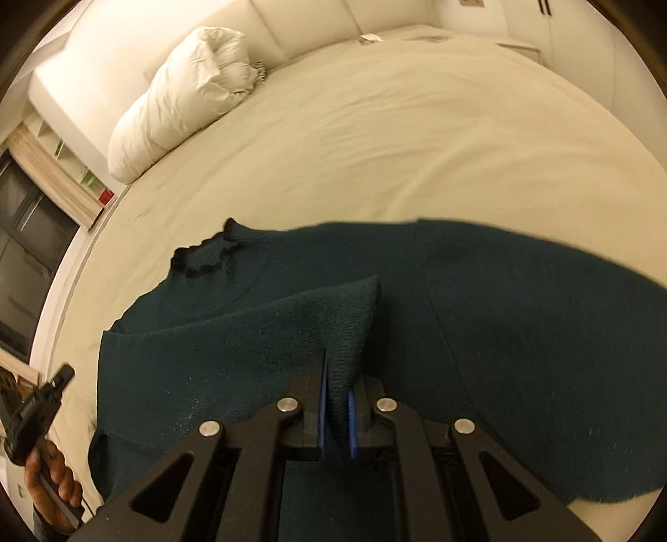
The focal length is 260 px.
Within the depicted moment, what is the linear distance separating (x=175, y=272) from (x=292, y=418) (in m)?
0.26

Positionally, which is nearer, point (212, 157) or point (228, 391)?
point (228, 391)

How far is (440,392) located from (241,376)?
0.429 ft

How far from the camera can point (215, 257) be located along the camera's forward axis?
234 mm

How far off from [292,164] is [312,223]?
0.417ft

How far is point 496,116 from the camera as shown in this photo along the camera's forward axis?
0.675 feet

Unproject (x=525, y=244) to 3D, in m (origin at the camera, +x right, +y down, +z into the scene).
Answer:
(0.120, -0.028, 0.126)

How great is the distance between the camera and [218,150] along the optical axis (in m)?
0.49

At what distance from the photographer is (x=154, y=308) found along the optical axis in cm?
25.0

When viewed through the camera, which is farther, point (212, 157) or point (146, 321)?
point (212, 157)

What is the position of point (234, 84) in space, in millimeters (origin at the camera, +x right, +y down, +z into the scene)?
(-426, -876, 776)

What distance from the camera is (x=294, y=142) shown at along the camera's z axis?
1.084 feet

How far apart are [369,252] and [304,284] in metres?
0.05

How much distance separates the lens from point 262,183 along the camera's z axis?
29.6 centimetres

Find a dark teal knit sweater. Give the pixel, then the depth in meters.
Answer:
(480, 300), 0.125 meters

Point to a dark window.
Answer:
(25, 225)

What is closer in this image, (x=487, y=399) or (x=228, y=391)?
(x=487, y=399)

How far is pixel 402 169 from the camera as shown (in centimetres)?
21.2

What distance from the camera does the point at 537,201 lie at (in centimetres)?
14.3
